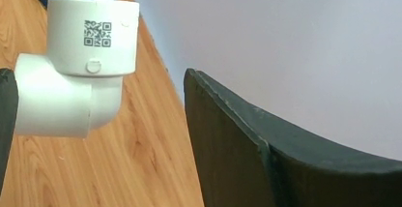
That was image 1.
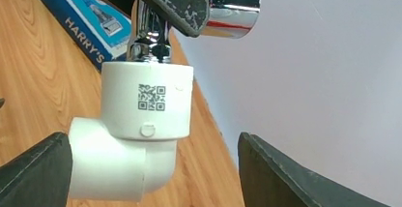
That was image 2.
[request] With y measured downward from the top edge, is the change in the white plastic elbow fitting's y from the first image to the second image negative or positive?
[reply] Positive
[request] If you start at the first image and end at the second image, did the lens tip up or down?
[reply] Up
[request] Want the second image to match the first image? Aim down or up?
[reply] Down
